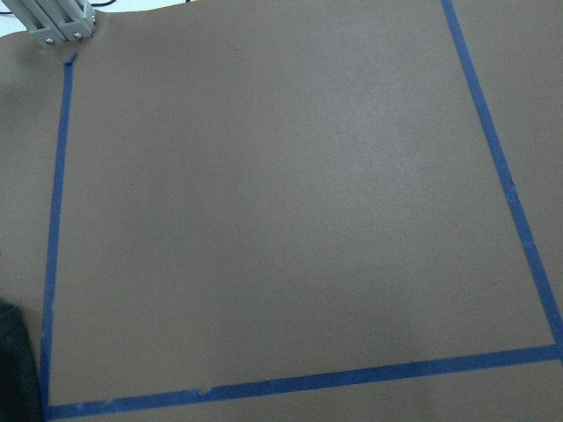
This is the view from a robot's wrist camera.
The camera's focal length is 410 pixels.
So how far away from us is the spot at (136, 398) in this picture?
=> ~31.1 centimeters
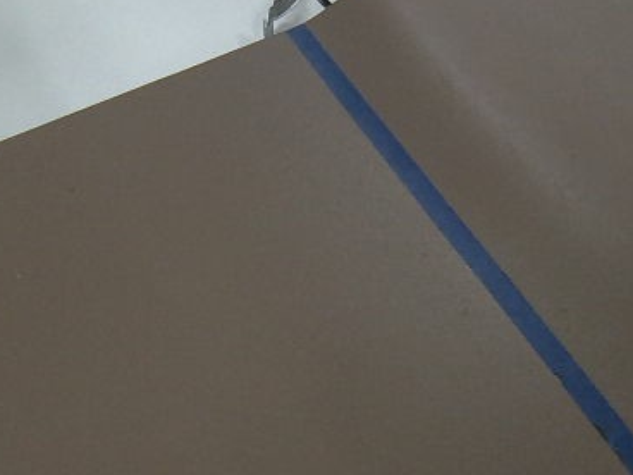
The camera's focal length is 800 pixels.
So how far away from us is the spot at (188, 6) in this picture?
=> ~57.2 centimeters
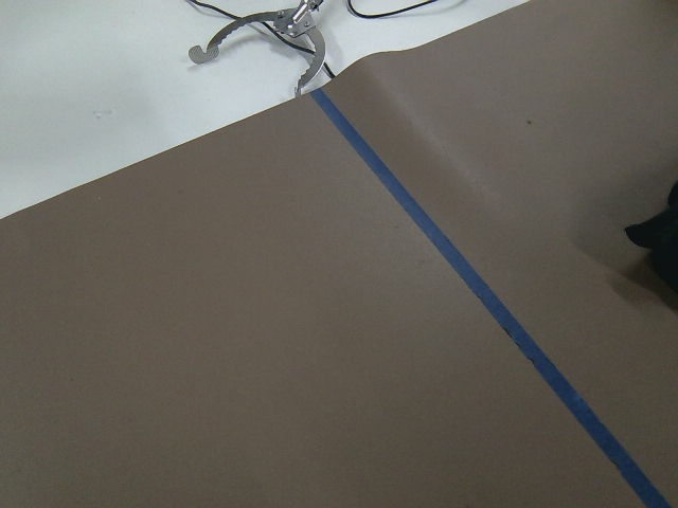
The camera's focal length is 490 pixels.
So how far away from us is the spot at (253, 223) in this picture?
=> ~33.2 centimeters
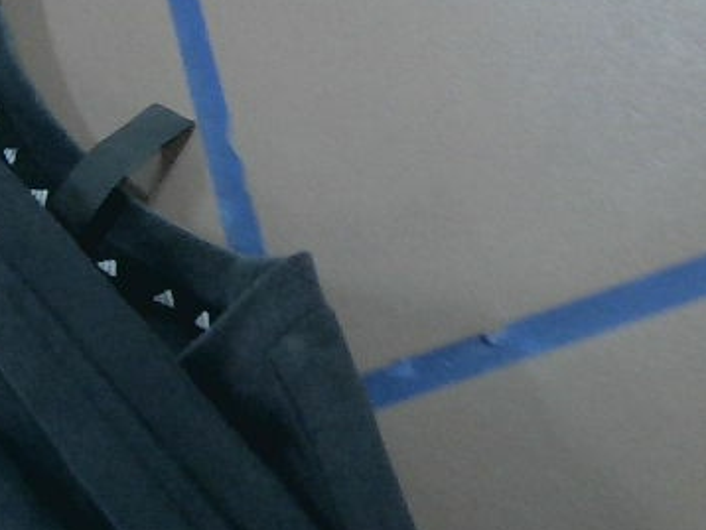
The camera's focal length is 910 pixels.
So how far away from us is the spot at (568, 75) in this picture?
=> ~23.9 centimeters
